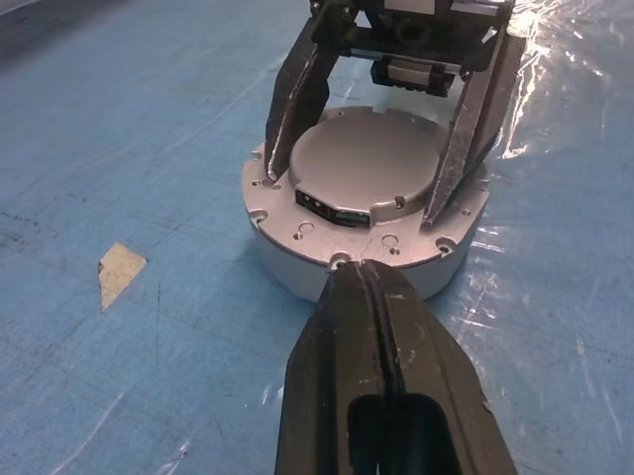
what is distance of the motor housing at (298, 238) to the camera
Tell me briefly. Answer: About 0.133 meters from the camera.
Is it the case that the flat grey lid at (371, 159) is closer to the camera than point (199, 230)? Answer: yes
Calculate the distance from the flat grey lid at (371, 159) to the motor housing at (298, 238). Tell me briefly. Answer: Roughly 0.039 meters in a straight line.
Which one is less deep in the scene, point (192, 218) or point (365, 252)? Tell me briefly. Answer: Point (365, 252) is closer.
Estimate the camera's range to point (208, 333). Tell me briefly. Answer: Close to 0.153 meters.
